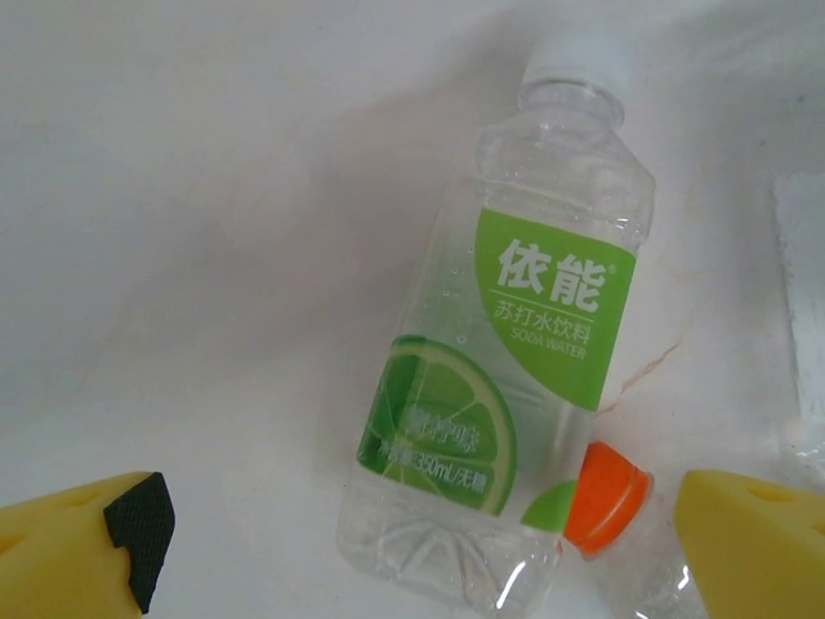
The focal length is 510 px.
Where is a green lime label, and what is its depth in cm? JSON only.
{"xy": [554, 284], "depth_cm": 12.3}
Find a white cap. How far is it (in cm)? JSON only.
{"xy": [591, 57], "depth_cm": 14.9}
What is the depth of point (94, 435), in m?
0.183
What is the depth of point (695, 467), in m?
0.169
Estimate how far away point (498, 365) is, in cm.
12.1
